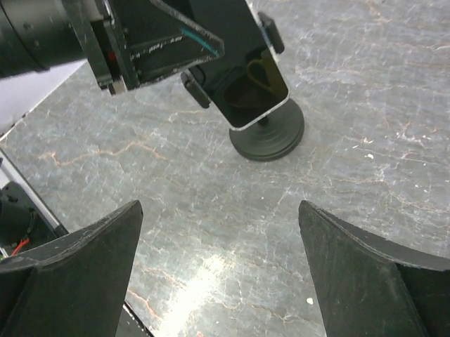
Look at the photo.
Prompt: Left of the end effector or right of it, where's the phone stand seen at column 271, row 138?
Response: right

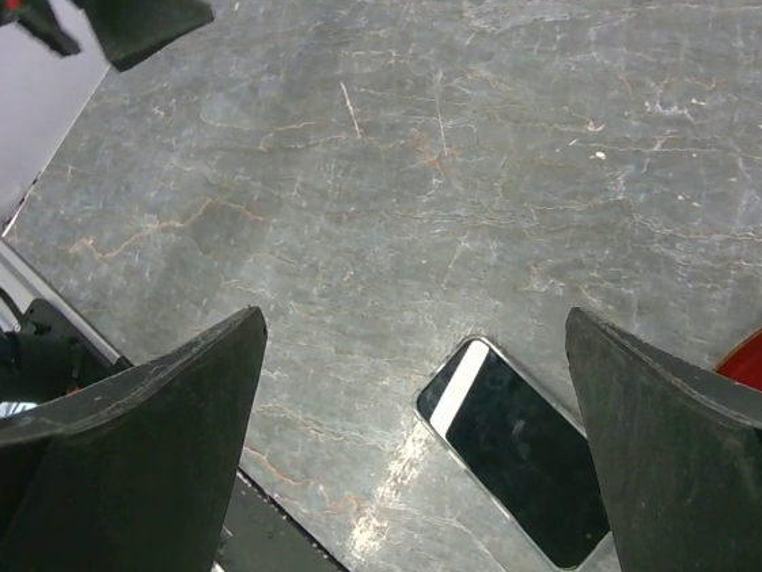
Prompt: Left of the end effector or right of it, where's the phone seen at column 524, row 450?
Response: right

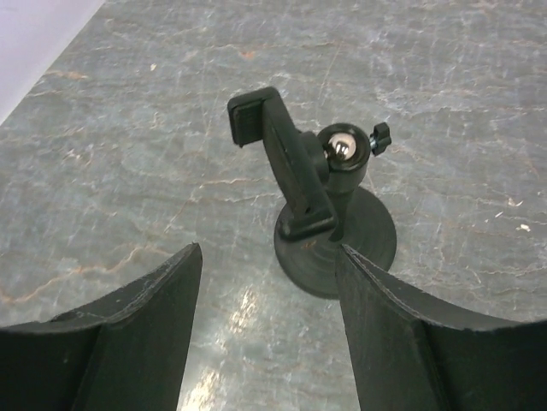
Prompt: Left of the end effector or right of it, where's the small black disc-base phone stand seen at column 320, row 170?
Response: right

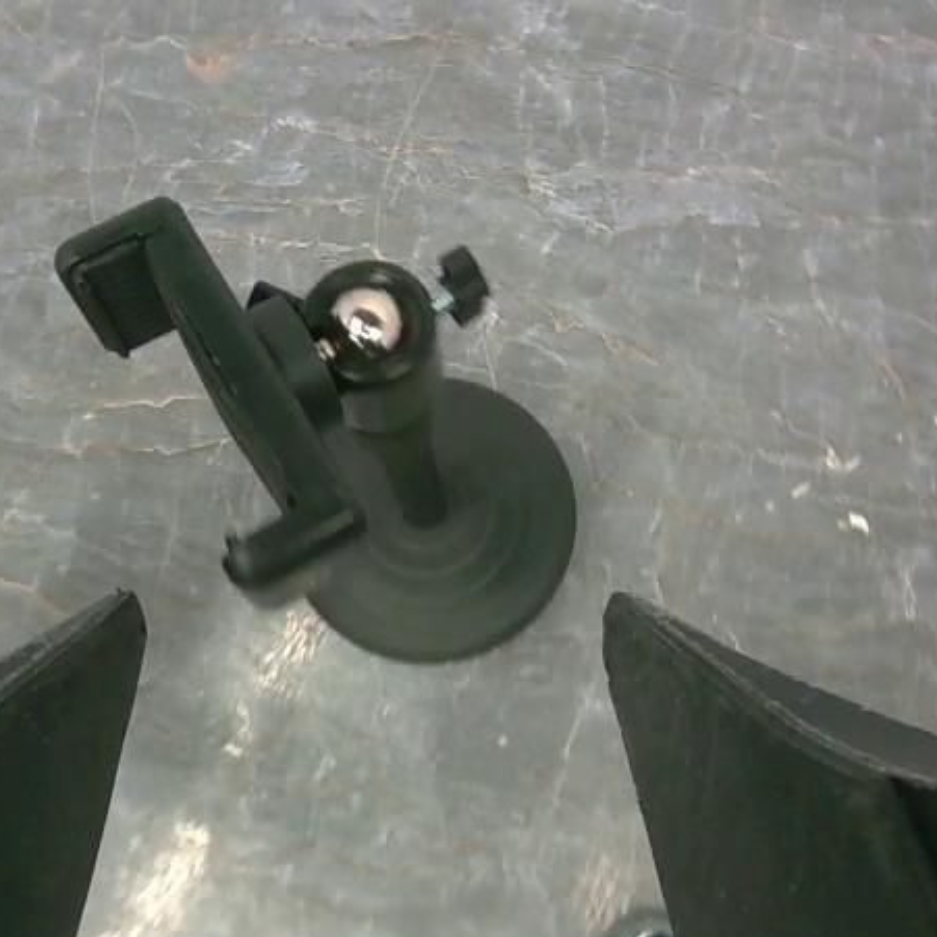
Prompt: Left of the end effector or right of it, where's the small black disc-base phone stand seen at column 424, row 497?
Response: right

